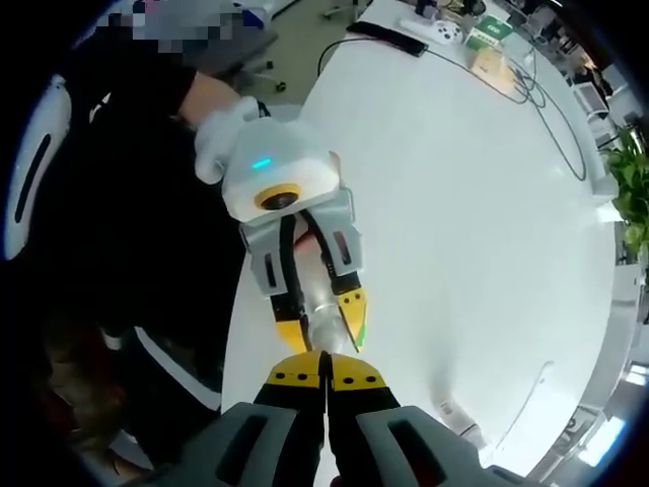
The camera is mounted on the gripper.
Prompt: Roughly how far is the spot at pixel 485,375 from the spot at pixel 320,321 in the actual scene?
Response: around 284 millimeters

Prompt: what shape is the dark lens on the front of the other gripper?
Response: It's round.

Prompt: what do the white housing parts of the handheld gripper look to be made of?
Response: Plastic, by the look of it

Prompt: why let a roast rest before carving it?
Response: So it keeps its juices

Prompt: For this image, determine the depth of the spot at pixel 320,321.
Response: around 169 millimeters

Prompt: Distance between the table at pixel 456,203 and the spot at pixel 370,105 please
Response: around 180 millimeters

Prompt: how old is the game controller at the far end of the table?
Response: Can't tell from a photo

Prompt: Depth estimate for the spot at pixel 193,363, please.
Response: around 263 millimeters

